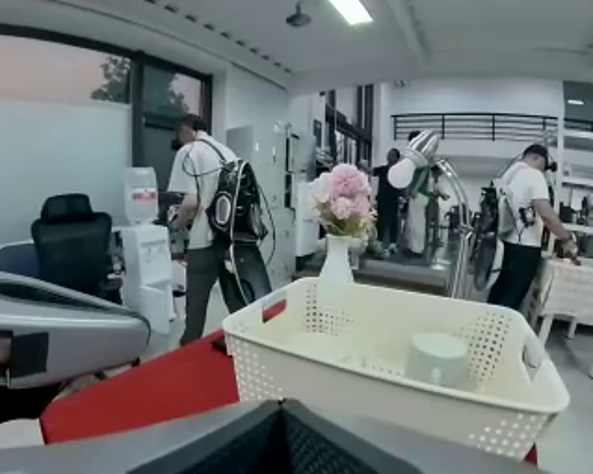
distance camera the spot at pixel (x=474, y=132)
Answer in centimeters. 465.0 centimeters
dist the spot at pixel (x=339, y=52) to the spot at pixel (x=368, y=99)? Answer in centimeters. 276.6 centimeters
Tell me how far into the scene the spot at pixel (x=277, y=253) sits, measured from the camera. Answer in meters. 3.367 meters
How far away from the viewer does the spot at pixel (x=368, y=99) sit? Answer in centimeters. 563.9 centimeters
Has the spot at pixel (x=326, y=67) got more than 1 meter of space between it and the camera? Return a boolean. true
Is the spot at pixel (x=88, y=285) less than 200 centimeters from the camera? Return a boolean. true
